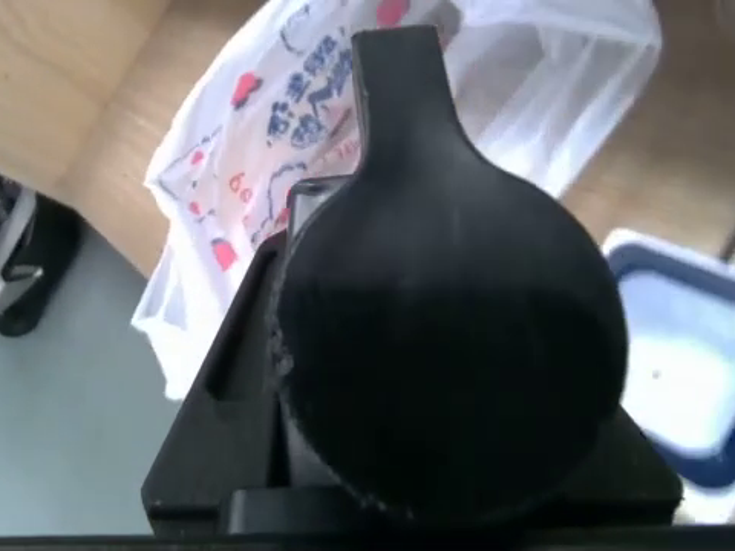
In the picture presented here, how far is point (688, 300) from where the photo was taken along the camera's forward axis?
0.229 m

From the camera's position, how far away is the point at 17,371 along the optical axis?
5.037ft

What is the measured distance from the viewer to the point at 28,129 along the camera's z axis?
553 millimetres

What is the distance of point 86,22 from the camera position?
0.542 m

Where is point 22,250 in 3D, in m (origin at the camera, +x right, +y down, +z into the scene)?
(-1.068, -0.078, 1.458)

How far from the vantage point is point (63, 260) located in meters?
1.572

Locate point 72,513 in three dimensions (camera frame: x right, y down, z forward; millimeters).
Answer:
(-785, 636, 1267)

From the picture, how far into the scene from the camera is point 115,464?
4.153 ft

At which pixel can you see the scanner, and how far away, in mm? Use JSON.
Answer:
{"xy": [718, 375], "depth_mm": 223}

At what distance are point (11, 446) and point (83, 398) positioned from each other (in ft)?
1.031

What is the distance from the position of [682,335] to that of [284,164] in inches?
10.75

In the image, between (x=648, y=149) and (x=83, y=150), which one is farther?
(x=83, y=150)

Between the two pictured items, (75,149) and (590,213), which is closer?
(590,213)

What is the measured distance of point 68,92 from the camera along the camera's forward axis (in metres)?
0.566

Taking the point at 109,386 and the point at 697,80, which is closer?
the point at 697,80

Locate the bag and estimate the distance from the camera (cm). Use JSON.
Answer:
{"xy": [282, 138], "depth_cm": 37.0}

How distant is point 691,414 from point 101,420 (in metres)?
1.457

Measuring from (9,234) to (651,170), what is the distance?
1.716 meters

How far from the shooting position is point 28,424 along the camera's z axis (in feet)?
4.712
